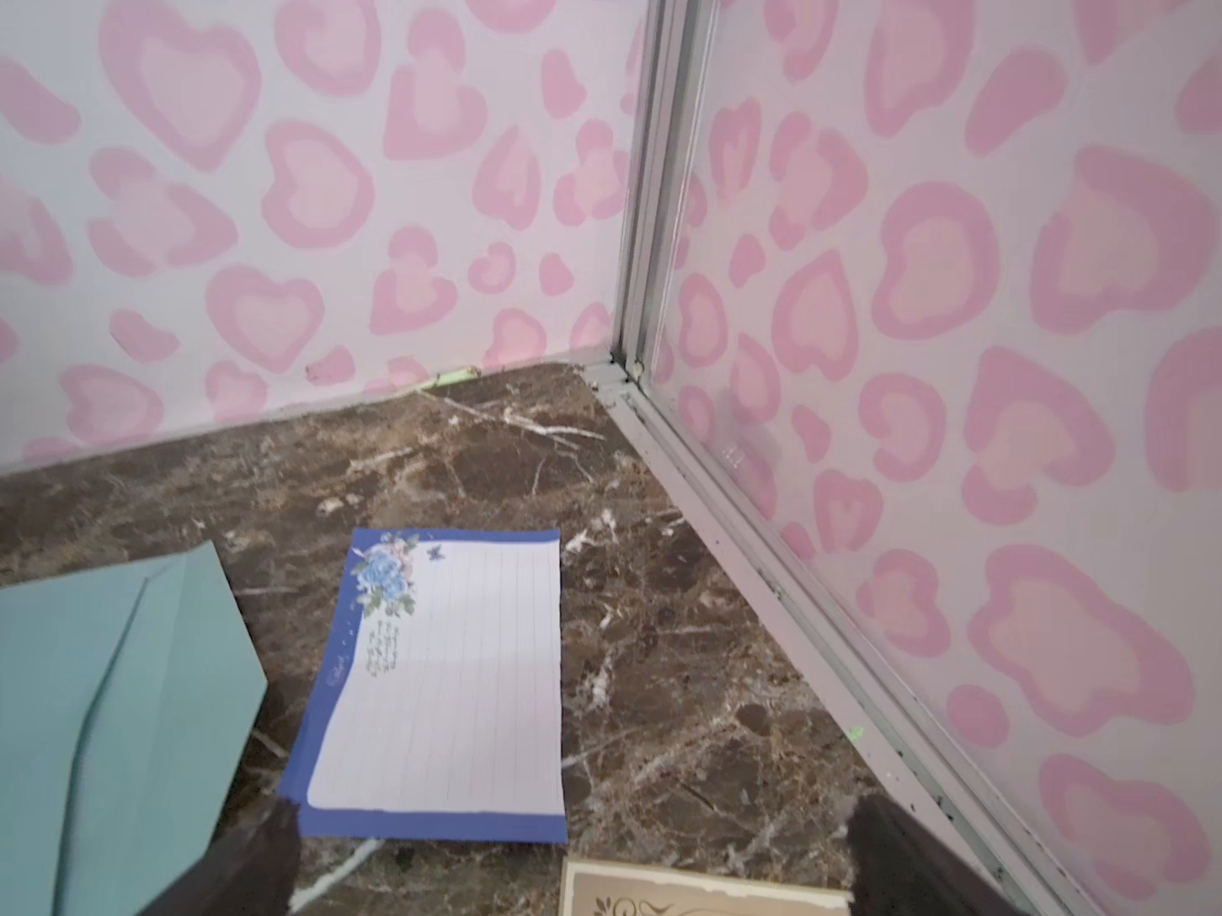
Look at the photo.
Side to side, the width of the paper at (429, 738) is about 12.0 centimetres.
